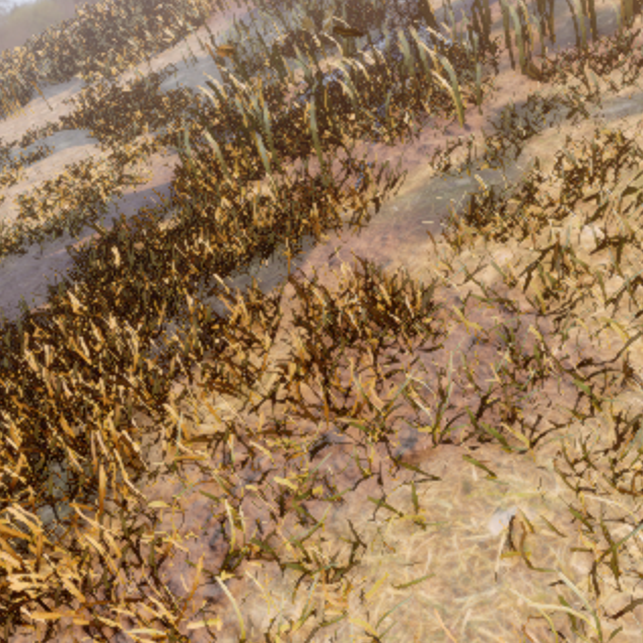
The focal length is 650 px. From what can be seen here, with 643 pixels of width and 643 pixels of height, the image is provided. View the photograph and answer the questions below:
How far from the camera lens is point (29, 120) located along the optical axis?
78.9ft

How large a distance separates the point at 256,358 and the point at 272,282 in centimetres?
142

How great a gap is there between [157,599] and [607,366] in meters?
3.45

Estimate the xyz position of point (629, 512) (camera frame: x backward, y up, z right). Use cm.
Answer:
(-337, -101, 163)

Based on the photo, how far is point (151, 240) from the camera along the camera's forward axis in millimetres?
9103

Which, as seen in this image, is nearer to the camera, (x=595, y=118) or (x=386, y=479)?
(x=386, y=479)

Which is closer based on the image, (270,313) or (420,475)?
(420,475)

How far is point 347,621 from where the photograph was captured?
3632 millimetres

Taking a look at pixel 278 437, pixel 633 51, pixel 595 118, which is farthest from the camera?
pixel 633 51

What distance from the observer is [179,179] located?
1132cm

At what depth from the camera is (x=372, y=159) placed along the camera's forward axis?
9417mm

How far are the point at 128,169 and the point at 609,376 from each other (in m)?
11.6

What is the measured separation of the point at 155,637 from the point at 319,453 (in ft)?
5.60

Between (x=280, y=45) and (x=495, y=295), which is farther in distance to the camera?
(x=280, y=45)

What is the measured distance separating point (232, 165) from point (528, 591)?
8.71 m

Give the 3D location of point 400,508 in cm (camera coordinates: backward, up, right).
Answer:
(-414, -122, 51)

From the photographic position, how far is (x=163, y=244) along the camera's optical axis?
849cm

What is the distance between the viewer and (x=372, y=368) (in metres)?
5.20

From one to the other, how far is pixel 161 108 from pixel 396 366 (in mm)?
13501

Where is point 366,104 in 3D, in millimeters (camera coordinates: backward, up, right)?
(-10497, 3385, 703)

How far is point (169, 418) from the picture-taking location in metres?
5.57

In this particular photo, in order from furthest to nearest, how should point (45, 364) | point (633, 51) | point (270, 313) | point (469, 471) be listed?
point (633, 51)
point (45, 364)
point (270, 313)
point (469, 471)

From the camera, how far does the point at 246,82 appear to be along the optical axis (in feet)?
43.9
